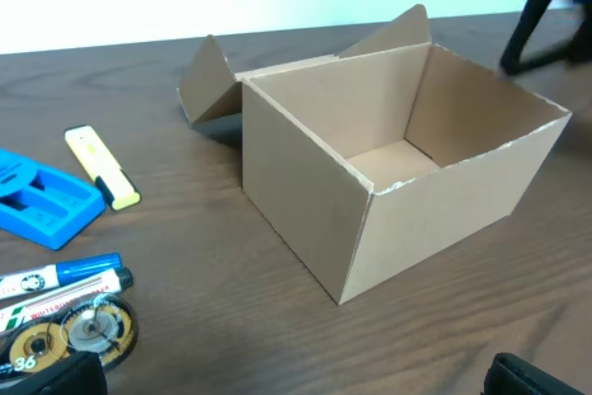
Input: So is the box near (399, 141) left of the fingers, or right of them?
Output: Right.
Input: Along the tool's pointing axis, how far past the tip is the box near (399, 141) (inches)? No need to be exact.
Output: ~14 inches.
